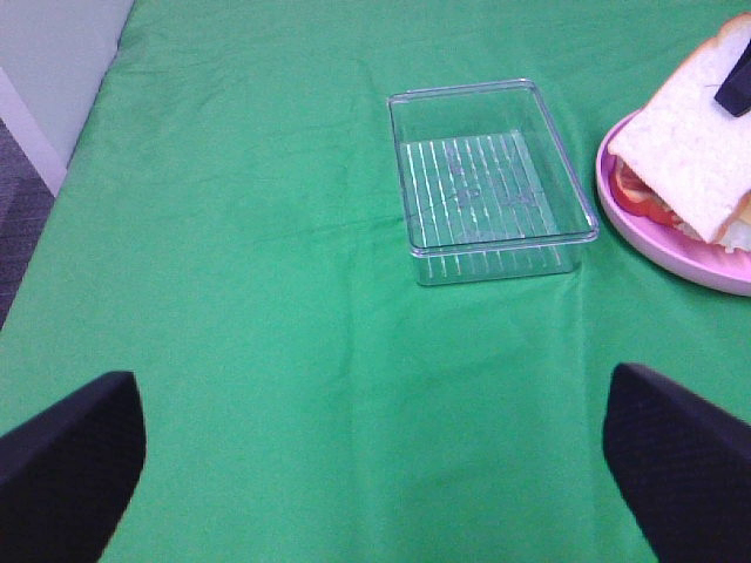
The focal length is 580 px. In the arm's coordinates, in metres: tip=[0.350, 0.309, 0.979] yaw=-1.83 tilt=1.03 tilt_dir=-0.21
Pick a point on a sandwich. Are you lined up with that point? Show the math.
Sandwich: at (682, 173)
Going straight down, the gripper lands: below the image
Error right in the image ~ 0.206 m
Error up in the image ~ 0.245 m
Image right, in the arm's axes = (cos(yaw), sin(yaw)) = (cos(-1.83), sin(-1.83)) = (-0.256, -0.967)
Image up, in the arm's axes = (-sin(yaw), cos(yaw)) = (0.967, -0.256)
Move = error right * image right + error up * image up = 0.206 * (-0.256, -0.967) + 0.245 * (0.967, -0.256) = (0.184, -0.262) m
Target = tip + move = (0.350, 0.309) + (0.184, -0.262) = (0.534, 0.047) m
Length of the move = sqrt(0.184**2 + (-0.262)**2) = 0.320 m
Lined up (within 0.02 m)? 0.320 >= 0.02, so no
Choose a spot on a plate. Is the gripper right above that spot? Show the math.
Plate: at (705, 264)
Going straight down, the gripper lands: below the image
Error right in the image ~ 0.232 m
Error up in the image ~ 0.209 m
Image right, in the arm's axes = (cos(yaw), sin(yaw)) = (cos(-1.83), sin(-1.83)) = (-0.256, -0.967)
Image up, in the arm's axes = (-sin(yaw), cos(yaw)) = (0.967, -0.256)
Move = error right * image right + error up * image up = 0.232 * (-0.256, -0.967) + 0.209 * (0.967, -0.256) = (0.143, -0.278) m
Target = tip + move = (0.350, 0.309) + (0.143, -0.278) = (0.493, 0.031) m
Length of the move = sqrt(0.143**2 + (-0.278)**2) = 0.313 m
Lined up (within 0.02 m)? 0.313 >= 0.02, so no
